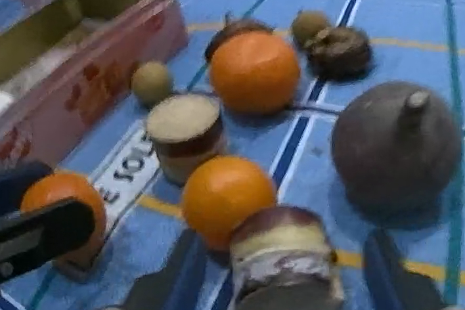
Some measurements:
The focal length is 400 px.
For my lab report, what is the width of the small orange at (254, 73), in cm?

The small orange at (254, 73) has a width of 5 centimeters.

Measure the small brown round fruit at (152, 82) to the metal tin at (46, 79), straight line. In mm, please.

The vector from the small brown round fruit at (152, 82) to the metal tin at (46, 79) has a length of 62 millimeters.

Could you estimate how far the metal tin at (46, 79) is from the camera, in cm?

Measured from the camera, the metal tin at (46, 79) is 19 centimeters away.

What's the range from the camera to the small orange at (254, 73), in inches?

The range from the camera to the small orange at (254, 73) is 8 inches.

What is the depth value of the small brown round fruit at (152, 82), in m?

From the viewpoint of this photo, the small brown round fruit at (152, 82) is 0.22 meters away.

